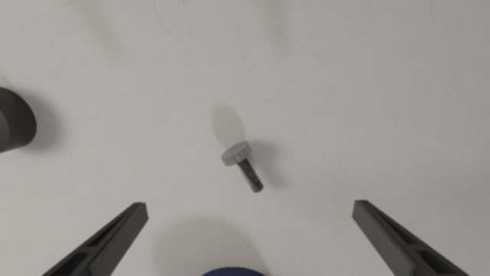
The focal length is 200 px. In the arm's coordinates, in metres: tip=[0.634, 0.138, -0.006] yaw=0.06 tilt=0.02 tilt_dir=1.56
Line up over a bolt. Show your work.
Bolt: pixel (244, 165)
Where the gripper would land: (248, 167)
Gap right in the image ≈ -0.003 m
Gap up in the image ≈ 0.002 m
Image right, in the arm's axes = (cos(yaw), sin(yaw)) = (cos(0.06), sin(0.06)) = (0.998, 0.060)
Image up, in the arm's axes = (-sin(yaw), cos(yaw)) = (-0.060, 0.998)
Move = gap right × image right + gap up × image up = -0.003 × (0.998, 0.060) + 0.002 × (-0.060, 0.998) = (-0.003, 0.002) m
Target = tip + move = (0.634, 0.138) + (-0.003, 0.002) = (0.631, 0.140) m
Distance to move = √((-0.003)² + 0.002²) = 0.004 m
Lined up already (within 0.02 m)? 0.004 < 0.02, so yes
